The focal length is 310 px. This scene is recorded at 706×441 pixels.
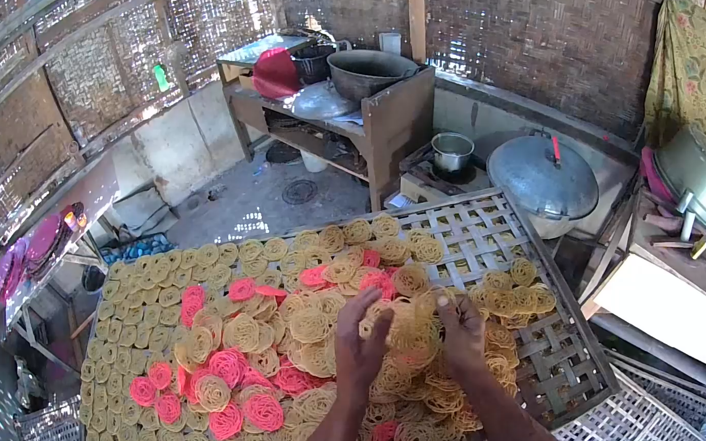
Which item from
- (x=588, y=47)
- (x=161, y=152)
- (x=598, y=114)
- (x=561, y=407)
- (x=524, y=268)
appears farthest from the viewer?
(x=161, y=152)

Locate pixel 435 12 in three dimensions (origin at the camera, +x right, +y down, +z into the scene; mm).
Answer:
(377, -1035, 1269)

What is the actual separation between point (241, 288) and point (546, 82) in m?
1.456

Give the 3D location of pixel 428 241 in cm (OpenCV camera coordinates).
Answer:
(16.6, 4.7, 68.1)

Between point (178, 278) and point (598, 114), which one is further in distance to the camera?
point (598, 114)

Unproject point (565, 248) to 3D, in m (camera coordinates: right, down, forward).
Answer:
(1.195, 0.180, 1.484)

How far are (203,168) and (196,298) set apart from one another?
6.111ft

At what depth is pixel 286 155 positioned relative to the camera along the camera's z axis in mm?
2402

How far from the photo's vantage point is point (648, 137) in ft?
2.511

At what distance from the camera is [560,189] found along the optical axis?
0.876 m

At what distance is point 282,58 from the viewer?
61.61 inches

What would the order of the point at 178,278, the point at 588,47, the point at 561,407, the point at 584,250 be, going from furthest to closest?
the point at 584,250
the point at 588,47
the point at 178,278
the point at 561,407

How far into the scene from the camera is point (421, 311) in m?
0.415

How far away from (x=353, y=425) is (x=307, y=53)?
5.984ft

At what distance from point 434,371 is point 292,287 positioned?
33.1 centimetres

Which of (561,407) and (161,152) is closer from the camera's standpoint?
(561,407)

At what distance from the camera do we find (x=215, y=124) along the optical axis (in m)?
2.027

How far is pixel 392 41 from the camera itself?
1.523 metres

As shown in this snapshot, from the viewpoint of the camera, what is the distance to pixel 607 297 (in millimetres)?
738

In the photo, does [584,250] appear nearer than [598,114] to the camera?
No

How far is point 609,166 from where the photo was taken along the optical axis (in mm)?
1033

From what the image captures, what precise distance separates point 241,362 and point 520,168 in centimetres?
100.0

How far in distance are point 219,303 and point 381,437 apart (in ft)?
1.381
